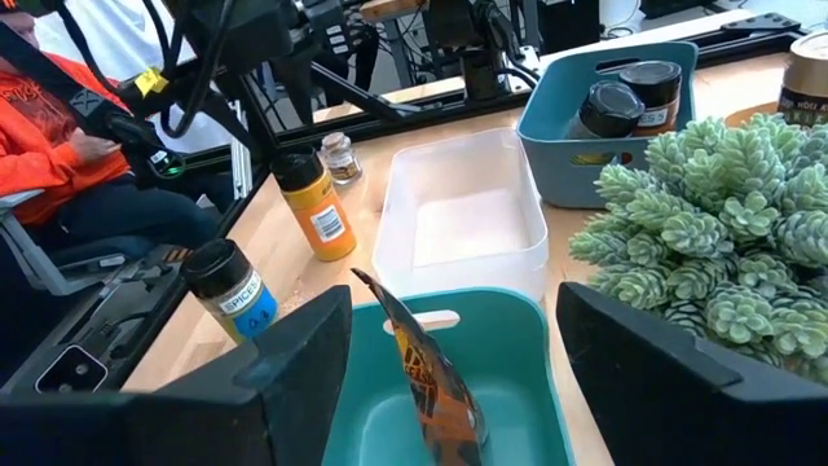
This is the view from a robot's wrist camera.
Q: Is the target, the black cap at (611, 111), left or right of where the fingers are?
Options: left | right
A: right
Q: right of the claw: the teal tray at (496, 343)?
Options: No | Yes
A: Yes
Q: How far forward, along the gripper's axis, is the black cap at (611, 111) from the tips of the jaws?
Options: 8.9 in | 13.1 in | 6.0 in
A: 8.9 in
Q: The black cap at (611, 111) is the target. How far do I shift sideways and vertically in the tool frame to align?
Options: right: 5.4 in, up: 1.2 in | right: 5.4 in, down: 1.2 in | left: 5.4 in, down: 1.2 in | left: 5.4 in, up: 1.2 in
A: right: 5.4 in, up: 1.2 in
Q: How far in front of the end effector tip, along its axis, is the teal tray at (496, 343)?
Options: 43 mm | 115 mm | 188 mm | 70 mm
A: 115 mm
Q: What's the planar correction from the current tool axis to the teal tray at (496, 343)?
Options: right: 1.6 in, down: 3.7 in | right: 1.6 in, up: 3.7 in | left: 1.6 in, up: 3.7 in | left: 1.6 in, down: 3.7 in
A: right: 1.6 in, down: 3.7 in
